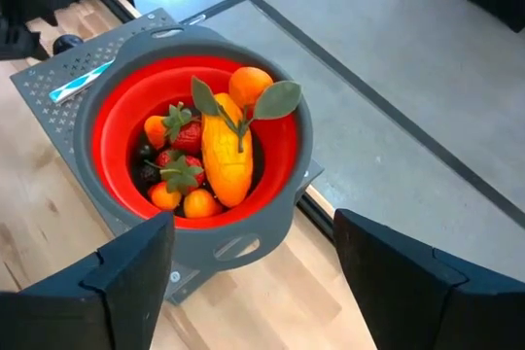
Suppose the arm on whichever side of the frame is closer handles the red bowl at (154, 87). Is that the right-side arm?
Answer:
no
If someone looks at this photo as it is, which side, right or left, should they search for the red bowl at (154, 87)?
Answer:
left
